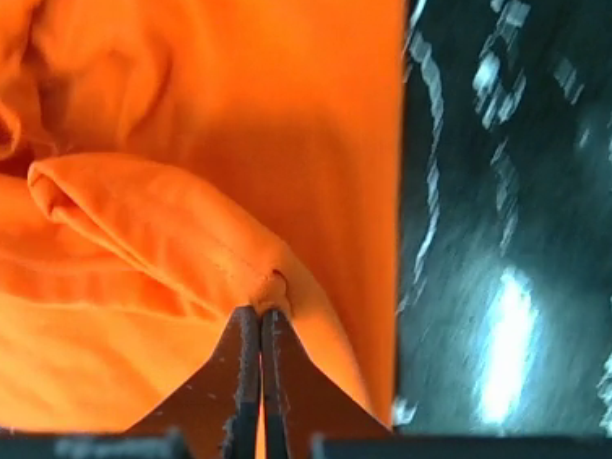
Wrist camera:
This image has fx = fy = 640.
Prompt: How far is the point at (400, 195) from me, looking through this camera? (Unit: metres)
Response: 0.224 m

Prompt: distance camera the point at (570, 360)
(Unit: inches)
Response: 8.8 in

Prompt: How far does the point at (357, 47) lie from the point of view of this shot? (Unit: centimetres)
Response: 20.9 cm

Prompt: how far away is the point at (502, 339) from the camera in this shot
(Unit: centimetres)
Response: 22.8 cm

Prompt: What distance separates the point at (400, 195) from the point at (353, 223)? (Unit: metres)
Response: 0.019 m

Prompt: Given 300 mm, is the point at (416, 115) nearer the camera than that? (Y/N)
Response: Y

